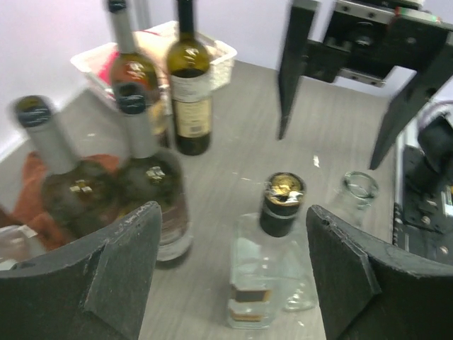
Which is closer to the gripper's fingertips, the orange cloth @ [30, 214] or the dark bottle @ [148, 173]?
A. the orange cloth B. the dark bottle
B. the dark bottle
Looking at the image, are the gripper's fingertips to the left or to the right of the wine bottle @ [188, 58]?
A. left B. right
B. right
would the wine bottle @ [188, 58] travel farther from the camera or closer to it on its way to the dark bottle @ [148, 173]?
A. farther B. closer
B. closer
